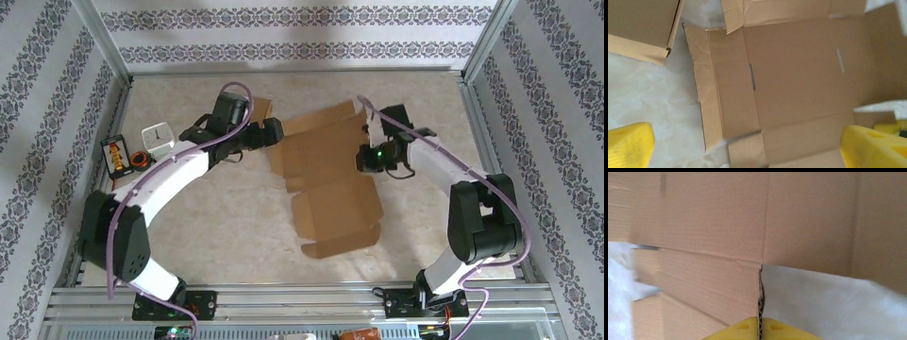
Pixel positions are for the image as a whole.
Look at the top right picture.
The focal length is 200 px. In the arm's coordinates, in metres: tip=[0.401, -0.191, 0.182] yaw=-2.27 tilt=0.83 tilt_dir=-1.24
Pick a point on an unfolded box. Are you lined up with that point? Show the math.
Unfolded box: at (798, 71)
Going straight down, the gripper lands at: (679, 118)
Offset right in the image ≈ 0.164 m
Offset up in the image ≈ 0.067 m
Image right, in the arm's axes = (cos(yaw), sin(yaw)) = (cos(-2.27), sin(-2.27)) = (-0.644, -0.765)
Image up, in the arm's axes = (-sin(yaw), cos(yaw)) = (0.765, -0.644)
Move = offset right × image right + offset up × image up = 0.164 × (-0.644, -0.765) + 0.067 × (0.765, -0.644) = (-0.054, -0.169) m
Target = tip + move = (0.401, -0.191) + (-0.054, -0.169) = (0.347, -0.360) m
Length of the move = √((-0.054)² + (-0.169)²) = 0.177 m
Lined up (within 0.02 m)? 0.177 ≥ 0.02, so no
